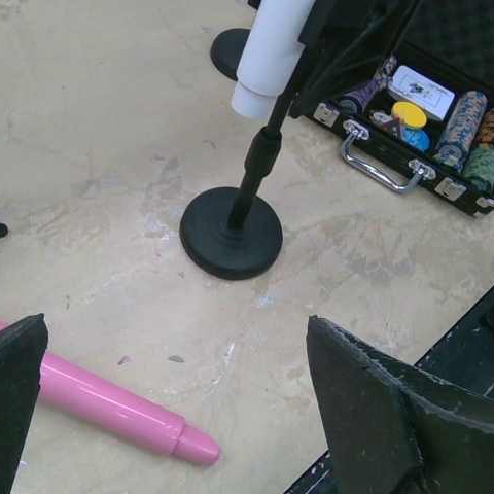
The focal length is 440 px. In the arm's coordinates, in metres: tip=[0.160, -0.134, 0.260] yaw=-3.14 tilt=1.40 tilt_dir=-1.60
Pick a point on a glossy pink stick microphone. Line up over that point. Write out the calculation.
Glossy pink stick microphone: pixel (76, 390)
Where the gripper would land: (136, 435)
Offset right in the picture ≈ -0.048 m
Offset up in the picture ≈ 0.030 m
Picture right, in the arm's axes = (cos(yaw), sin(yaw)) = (cos(-3.14), sin(-3.14)) = (-1.000, -0.002)
Picture up, in the arm's axes = (-sin(yaw), cos(yaw)) = (0.002, -1.000)
Move = offset right × picture right + offset up × picture up = -0.048 × (-1.000, -0.002) + 0.030 × (0.002, -1.000) = (0.048, -0.030) m
Target = tip + move = (0.160, -0.134) + (0.048, -0.030) = (0.208, -0.164) m
Distance to move = √(0.048² + (-0.030)²) = 0.057 m
Lined up to begin with (within 0.02 m)? 0.057 ≥ 0.02, so no
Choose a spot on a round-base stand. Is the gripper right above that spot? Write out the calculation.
Round-base stand: pixel (234, 252)
Where the gripper would land: (136, 435)
Offset right in the picture ≈ 0.088 m
Offset up in the picture ≈ 0.180 m
Picture right, in the arm's axes = (cos(yaw), sin(yaw)) = (cos(-3.14), sin(-3.14)) = (-1.000, -0.002)
Picture up, in the arm's axes = (-sin(yaw), cos(yaw)) = (0.002, -1.000)
Move = offset right × picture right + offset up × picture up = 0.088 × (-1.000, -0.002) + 0.180 × (0.002, -1.000) = (-0.088, -0.180) m
Target = tip + move = (0.160, -0.134) + (-0.088, -0.180) = (0.072, -0.314) m
Distance to move = √((-0.088)² + (-0.180)²) = 0.200 m
Lined up (within 0.02 m)? 0.200 ≥ 0.02, so no
